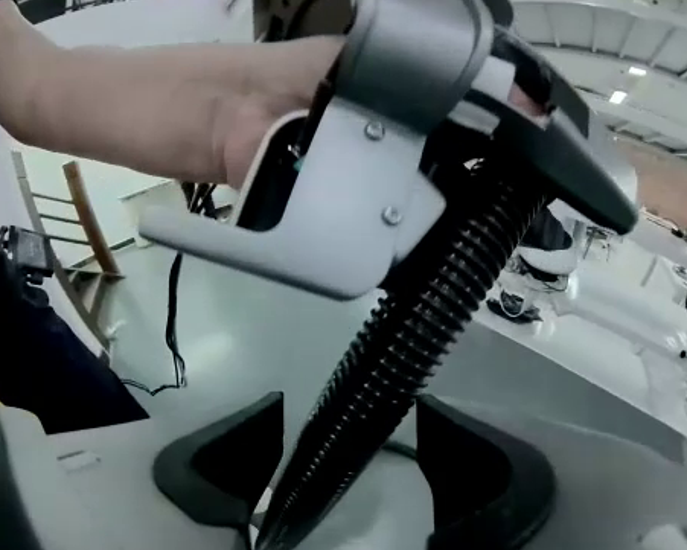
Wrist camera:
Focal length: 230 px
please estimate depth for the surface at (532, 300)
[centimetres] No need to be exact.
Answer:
I'd say 92 centimetres.
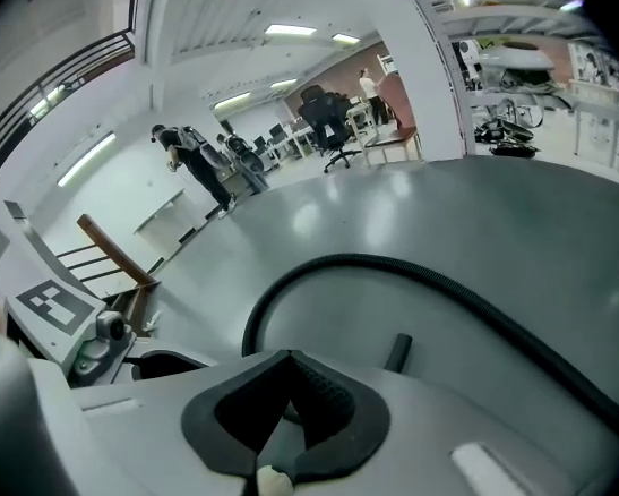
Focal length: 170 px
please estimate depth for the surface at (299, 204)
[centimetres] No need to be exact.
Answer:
I'd say 120 centimetres.
